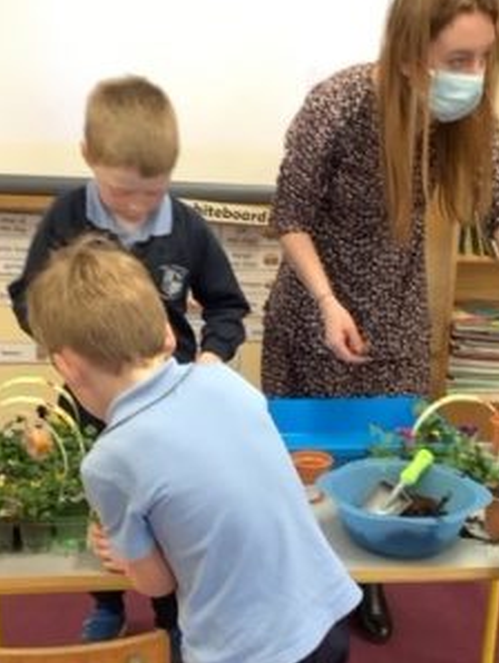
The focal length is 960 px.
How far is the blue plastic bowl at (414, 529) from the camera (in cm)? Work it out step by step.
Opposite edges: (322, 483), (486, 505)
Real span: about 26.9 cm
Apparent span = sqrt((486 - 322)^2 + (505 - 483)^2) = 165 px
Depth = focal length * real span / apparent span = 960 * 26.9 / 165 = 156.5 cm
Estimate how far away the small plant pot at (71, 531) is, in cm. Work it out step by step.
Opposite edges: (70, 515), (70, 554)
Real span: about 6.1 cm
Apparent span = 554 - 515 = 39 px
Depth = focal length * real span / apparent span = 960 * 6.1 / 39 = 150.2 cm
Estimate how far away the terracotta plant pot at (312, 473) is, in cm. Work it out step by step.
Opposite edges: (312, 449), (312, 503)
Real span: about 9.8 cm
Apparent span = 503 - 449 = 54 px
Depth = focal length * real span / apparent span = 960 * 9.8 / 54 = 174.2 cm
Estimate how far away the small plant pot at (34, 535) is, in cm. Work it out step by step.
Opposite edges: (19, 536), (53, 536)
Real span: about 5.1 cm
Apparent span = 53 - 19 = 34 px
Depth = focal length * real span / apparent span = 960 * 5.1 / 34 = 144.0 cm
